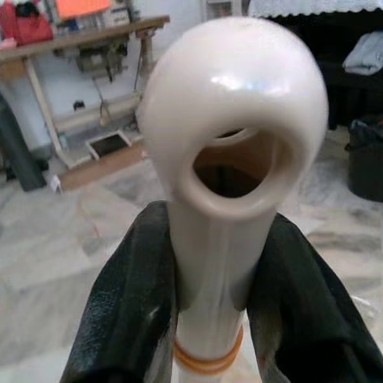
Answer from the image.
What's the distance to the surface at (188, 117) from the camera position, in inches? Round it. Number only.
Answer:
3
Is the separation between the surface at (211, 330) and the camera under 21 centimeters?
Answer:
Yep.
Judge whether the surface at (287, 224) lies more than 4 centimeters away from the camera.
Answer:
Yep.
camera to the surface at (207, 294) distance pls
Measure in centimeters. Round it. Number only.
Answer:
8
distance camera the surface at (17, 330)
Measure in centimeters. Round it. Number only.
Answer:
100
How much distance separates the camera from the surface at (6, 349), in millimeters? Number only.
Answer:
948
